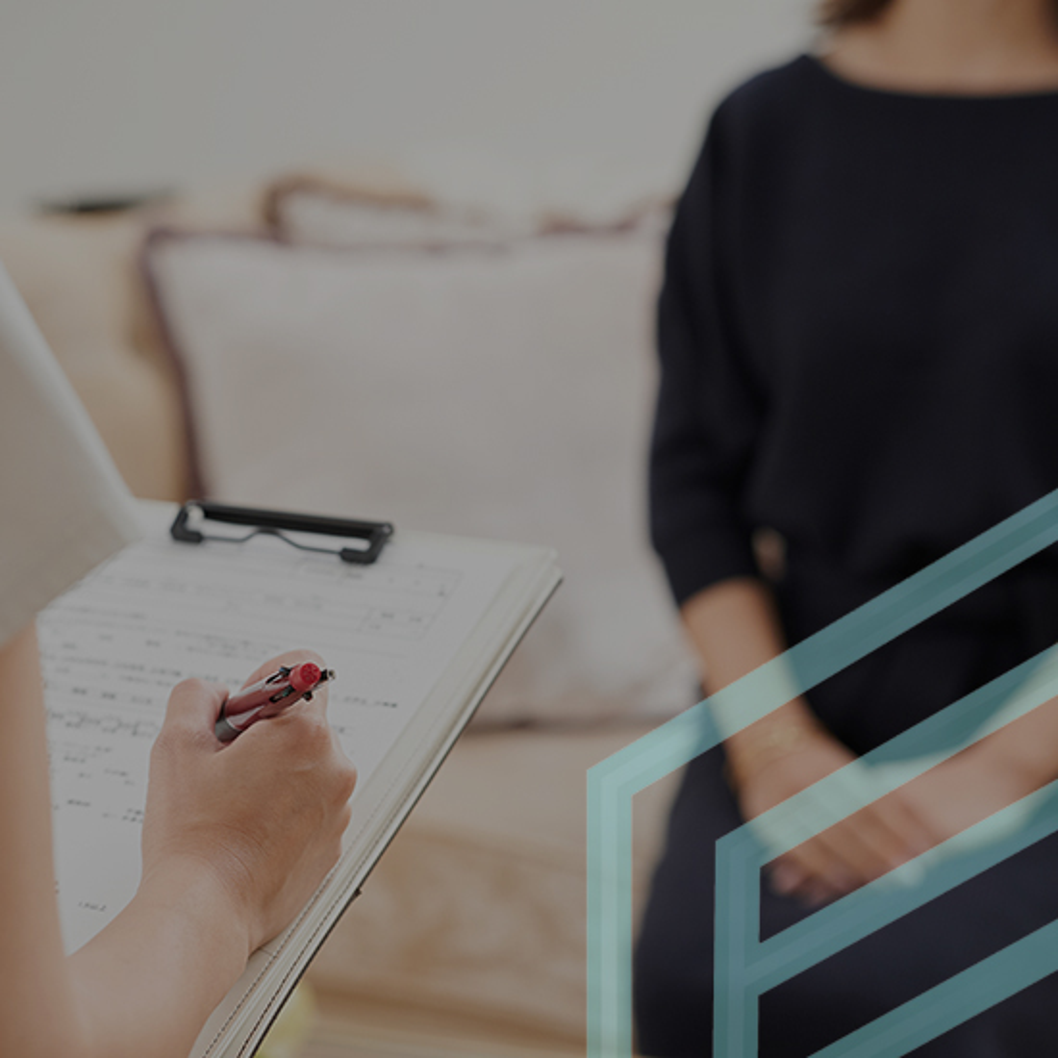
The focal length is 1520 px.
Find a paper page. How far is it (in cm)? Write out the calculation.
Position in the image: (224, 645)
Edge pixels: (54, 760), (501, 553)
Span in pixels = sqrt((501 - 54)^2 + (760 - 553)^2) = 493 px
Actual span: about 23.4 cm
Distance from the camera = focal length * actual span / span in pixels = 1520 * 23.4 / 493 = 72.1 cm
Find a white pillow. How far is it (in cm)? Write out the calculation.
Position in the image: (449, 424)
Edge pixels: (172, 235), (691, 670)
Span in pixels = sqrt((691 - 172)^2 + (670 - 235)^2) = 677 px
Actual span: about 49.7 cm
Distance from the camera = focal length * actual span / span in pixels = 1520 * 49.7 / 677 = 111.6 cm
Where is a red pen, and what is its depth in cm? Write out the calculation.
Position in the image: (270, 697)
Edge pixels: (214, 728), (331, 670)
Span in pixels = sqrt((331 - 214)^2 + (728 - 670)^2) = 131 px
Actual span: about 5.4 cm
Distance from the camera = focal length * actual span / span in pixels = 1520 * 5.4 / 131 = 62.7 cm
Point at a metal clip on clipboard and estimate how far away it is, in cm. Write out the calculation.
Position in the image: (281, 529)
Edge pixels: (176, 518), (387, 541)
Span in pixels = sqrt((387 - 176)^2 + (541 - 518)^2) = 212 px
Actual span: about 11.2 cm
Distance from the camera = focal length * actual span / span in pixels = 1520 * 11.2 / 212 = 80.3 cm
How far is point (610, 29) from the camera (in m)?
1.34
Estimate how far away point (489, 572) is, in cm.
76.7
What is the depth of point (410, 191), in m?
1.22
